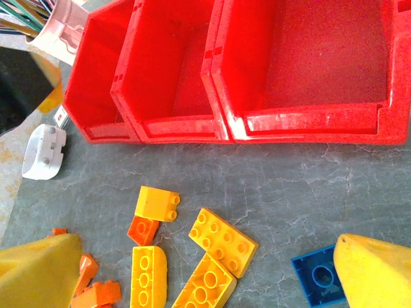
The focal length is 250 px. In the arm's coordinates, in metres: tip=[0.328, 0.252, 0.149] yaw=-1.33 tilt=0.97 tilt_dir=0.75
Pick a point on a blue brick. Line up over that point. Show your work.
Blue brick: pixel (318, 279)
Going straight down, the gripper lands at: (307, 245)
Offset right in the image ≈ 0.010 m
Offset up in the image ≈ -0.022 m
Image right, in the arm's axes = (cos(yaw), sin(yaw)) = (cos(-1.33), sin(-1.33)) = (0.238, -0.971)
Image up, in the arm's axes = (-sin(yaw), cos(yaw)) = (0.971, 0.238)
Move = offset right × image right + offset up × image up = 0.010 × (0.238, -0.971) + (-0.022) × (0.971, 0.238) = (-0.019, -0.015) m
Target = tip + move = (0.328, 0.252) + (-0.019, -0.015) = (0.309, 0.237) m
Distance to move = √((-0.019)² + (-0.015)²) = 0.024 m
Lined up before moving (within 0.02 m)? 0.024 ≥ 0.02, so no
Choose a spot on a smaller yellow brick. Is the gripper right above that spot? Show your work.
Smaller yellow brick: pixel (157, 204)
Going straight down, the gripper lands at: (307, 245)
Offset right in the image ≈ -0.139 m
Offset up in the image ≈ 0.040 m
Image right, in the arm's axes = (cos(yaw), sin(yaw)) = (cos(-1.33), sin(-1.33)) = (0.238, -0.971)
Image up, in the arm's axes = (-sin(yaw), cos(yaw)) = (0.971, 0.238)
Move = offset right × image right + offset up × image up = -0.139 × (0.238, -0.971) + 0.040 × (0.971, 0.238) = (0.006, 0.144) m
Target = tip + move = (0.328, 0.252) + (0.006, 0.144) = (0.334, 0.396) m
Distance to move = √(0.006² + 0.144²) = 0.144 m
Lined up (within 0.02 m)? 0.144 ≥ 0.02, so no
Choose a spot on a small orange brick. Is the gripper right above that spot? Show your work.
Small orange brick: pixel (143, 228)
Going straight down, the gripper lands at: (307, 245)
Offset right in the image ≈ -0.177 m
Offset up in the image ≈ 0.019 m
Image right, in the arm's axes = (cos(yaw), sin(yaw)) = (cos(-1.33), sin(-1.33)) = (0.238, -0.971)
Image up, in the arm's axes = (-sin(yaw), cos(yaw)) = (0.971, 0.238)
Move = offset right × image right + offset up × image up = -0.177 × (0.238, -0.971) + 0.019 × (0.971, 0.238) = (-0.024, 0.176) m
Target = tip + move = (0.328, 0.252) + (-0.024, 0.176) = (0.304, 0.428) m
Distance to move = √((-0.024)² + 0.176²) = 0.178 m
Lined up (within 0.02 m)? 0.178 ≥ 0.02, so no
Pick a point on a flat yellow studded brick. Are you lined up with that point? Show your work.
Flat yellow studded brick: pixel (221, 240)
Going straight down, the gripper lands at: (307, 245)
Offset right in the image ≈ -0.070 m
Offset up in the image ≈ 0.004 m
Image right, in the arm's axes = (cos(yaw), sin(yaw)) = (cos(-1.33), sin(-1.33)) = (0.238, -0.971)
Image up, in the arm's axes = (-sin(yaw), cos(yaw)) = (0.971, 0.238)
Move = offset right × image right + offset up × image up = -0.070 × (0.238, -0.971) + 0.004 × (0.971, 0.238) = (-0.013, 0.069) m
Target = tip + move = (0.328, 0.252) + (-0.013, 0.069) = (0.315, 0.321) m
Distance to move = √((-0.013)² + 0.069²) = 0.070 m
Lined up (within 0.02 m)? 0.070 ≥ 0.02, so no
